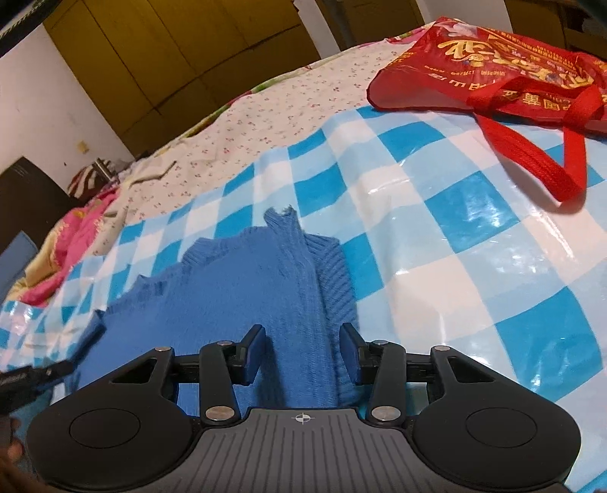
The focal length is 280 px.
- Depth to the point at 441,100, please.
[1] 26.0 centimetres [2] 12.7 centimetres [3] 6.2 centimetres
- 1
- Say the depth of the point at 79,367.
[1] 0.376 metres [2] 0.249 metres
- 2
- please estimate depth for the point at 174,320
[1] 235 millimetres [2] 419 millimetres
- 1
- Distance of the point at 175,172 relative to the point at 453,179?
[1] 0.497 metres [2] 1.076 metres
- 1
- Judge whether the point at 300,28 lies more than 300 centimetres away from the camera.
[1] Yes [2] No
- 2
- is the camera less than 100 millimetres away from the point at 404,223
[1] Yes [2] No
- 2
